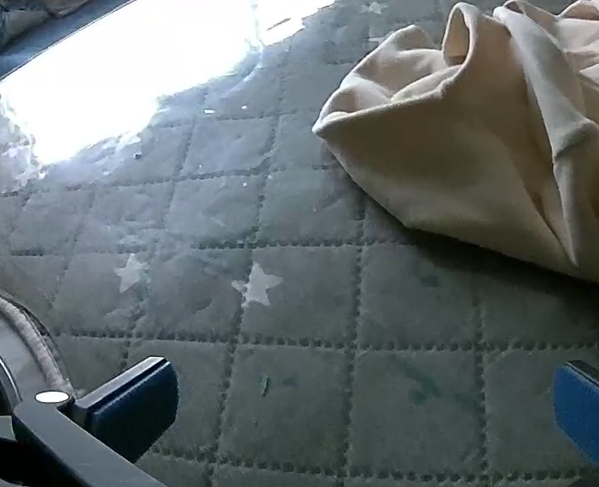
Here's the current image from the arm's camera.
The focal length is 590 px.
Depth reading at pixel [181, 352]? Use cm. Along the camera's viewing axis, pixel [181, 352] is 25.8 centimeters out.
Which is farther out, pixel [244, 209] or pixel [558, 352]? Of pixel [244, 209] and pixel [558, 352], the more remote from the camera is pixel [244, 209].
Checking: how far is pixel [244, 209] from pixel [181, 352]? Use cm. The distance from pixel [244, 209] to pixel [181, 352] is 8.7 centimeters.
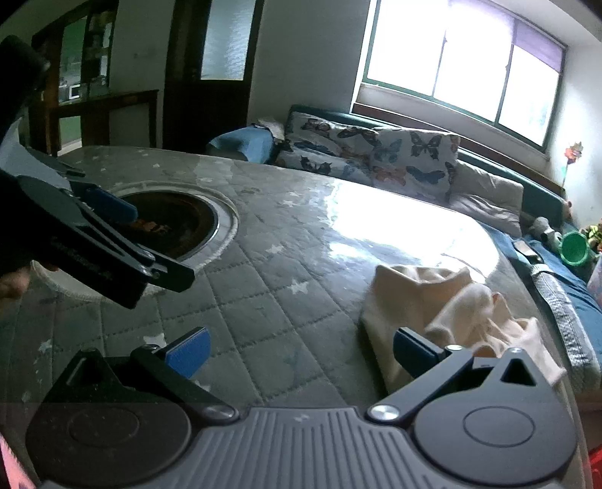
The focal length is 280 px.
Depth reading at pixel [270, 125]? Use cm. Along the camera's viewing axis, pixel [270, 125] is 171.6 centimeters out.
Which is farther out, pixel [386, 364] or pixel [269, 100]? Of pixel [386, 364] and pixel [269, 100], the more remote from the camera is pixel [269, 100].
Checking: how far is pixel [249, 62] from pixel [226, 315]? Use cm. The distance from pixel [249, 62] to pixel [226, 315] is 223.2 centimeters.
